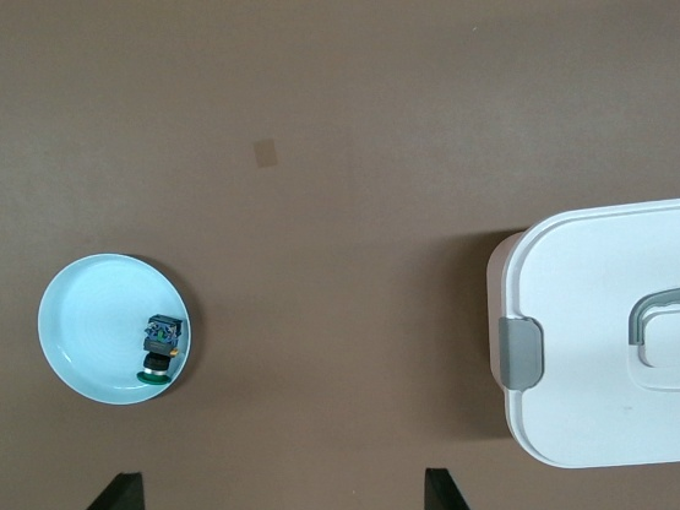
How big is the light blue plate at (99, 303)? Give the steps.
Real span ≈ 18.2 cm
Edges: (38, 329), (189, 329)
Span in pixels = 189 − 38 = 151 px
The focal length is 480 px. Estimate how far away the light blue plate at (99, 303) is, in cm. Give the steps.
Distance = focal length × real span ÷ span in pixels = 480 × 18.2 ÷ 151 = 57.9 cm
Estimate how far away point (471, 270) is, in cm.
55.6
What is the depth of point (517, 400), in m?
0.423
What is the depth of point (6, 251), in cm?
57.4
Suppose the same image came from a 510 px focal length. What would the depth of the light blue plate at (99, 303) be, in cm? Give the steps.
Distance = focal length × real span ÷ span in pixels = 510 × 18.2 ÷ 151 = 61.5 cm
